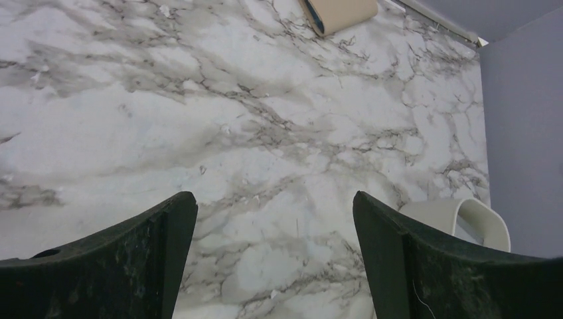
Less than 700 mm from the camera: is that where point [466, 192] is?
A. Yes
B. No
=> A
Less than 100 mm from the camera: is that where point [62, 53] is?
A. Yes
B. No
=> B
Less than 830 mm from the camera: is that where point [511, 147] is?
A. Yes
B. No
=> A
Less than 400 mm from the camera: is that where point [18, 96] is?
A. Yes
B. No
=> A
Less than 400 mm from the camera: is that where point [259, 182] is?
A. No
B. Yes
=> B
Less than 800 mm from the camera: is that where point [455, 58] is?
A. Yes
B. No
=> A
